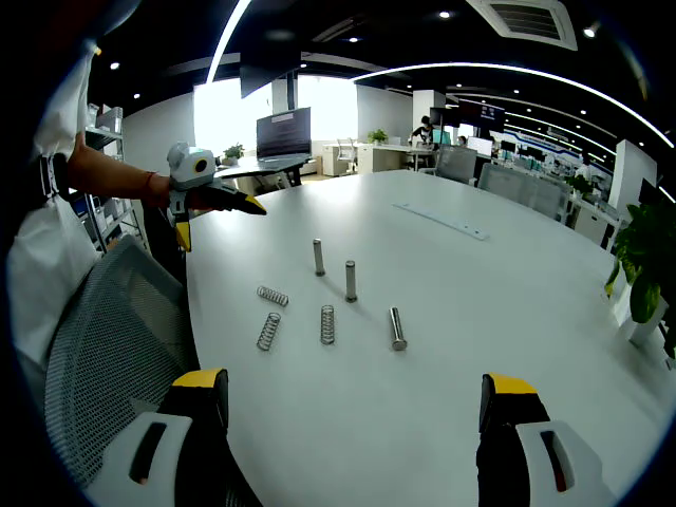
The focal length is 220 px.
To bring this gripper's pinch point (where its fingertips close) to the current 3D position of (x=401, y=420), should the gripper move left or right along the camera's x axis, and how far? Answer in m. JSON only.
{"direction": "right", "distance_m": 0.043}

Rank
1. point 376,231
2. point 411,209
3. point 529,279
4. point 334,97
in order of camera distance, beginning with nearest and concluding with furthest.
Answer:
point 529,279, point 376,231, point 411,209, point 334,97

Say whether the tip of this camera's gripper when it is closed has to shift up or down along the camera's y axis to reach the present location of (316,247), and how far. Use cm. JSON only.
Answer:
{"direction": "up", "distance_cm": 9.3}

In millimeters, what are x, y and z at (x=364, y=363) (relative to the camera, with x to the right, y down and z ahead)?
(17, 97, 217)

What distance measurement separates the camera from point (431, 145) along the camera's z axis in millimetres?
3516

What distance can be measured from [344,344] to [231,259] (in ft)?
0.957

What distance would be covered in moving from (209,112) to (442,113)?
4.014m

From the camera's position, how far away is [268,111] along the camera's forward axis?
3.296 meters

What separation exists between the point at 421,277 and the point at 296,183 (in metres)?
0.886

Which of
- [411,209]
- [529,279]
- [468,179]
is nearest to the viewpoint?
[529,279]

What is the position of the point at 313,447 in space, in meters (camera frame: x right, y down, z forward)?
(-0.030, 0.149, 0.143)

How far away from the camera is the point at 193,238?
495 millimetres

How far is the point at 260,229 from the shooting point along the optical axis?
0.508 metres

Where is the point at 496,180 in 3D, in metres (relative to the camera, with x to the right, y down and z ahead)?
(0.746, -0.449, 0.883)

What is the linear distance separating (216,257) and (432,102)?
6017mm

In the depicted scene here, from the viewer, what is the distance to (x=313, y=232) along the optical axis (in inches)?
18.78

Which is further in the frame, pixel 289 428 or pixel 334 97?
pixel 334 97

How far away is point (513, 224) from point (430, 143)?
150.45 inches

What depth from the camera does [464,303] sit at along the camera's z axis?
0.285 meters

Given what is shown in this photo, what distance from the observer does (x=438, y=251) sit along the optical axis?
0.405 metres

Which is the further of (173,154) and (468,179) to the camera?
(468,179)

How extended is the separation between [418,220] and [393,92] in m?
6.080

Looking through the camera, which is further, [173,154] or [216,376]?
[173,154]

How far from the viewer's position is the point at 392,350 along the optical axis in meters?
0.230

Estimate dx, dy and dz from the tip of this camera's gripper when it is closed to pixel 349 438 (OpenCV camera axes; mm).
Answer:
(-4, 81, 25)

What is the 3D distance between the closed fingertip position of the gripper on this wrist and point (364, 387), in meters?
0.086

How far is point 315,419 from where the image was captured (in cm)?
16.5
